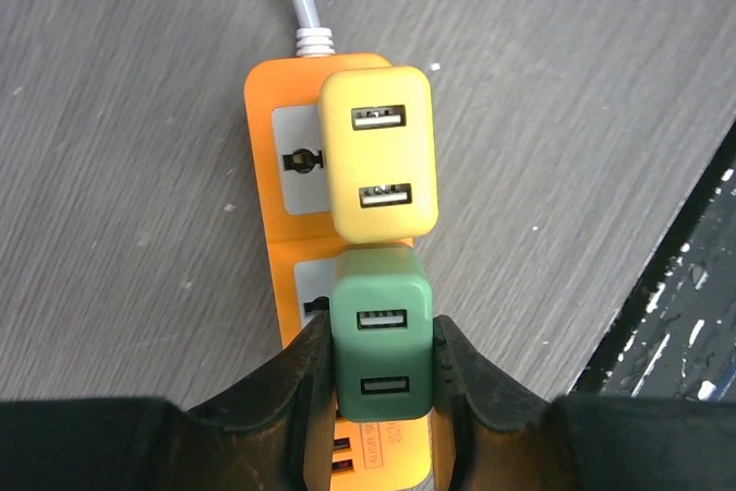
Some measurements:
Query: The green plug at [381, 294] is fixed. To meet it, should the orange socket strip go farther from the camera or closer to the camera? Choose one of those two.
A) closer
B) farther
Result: A)
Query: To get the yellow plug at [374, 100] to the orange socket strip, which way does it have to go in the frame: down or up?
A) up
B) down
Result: B)
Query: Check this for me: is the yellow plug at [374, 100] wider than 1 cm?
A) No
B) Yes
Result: B)
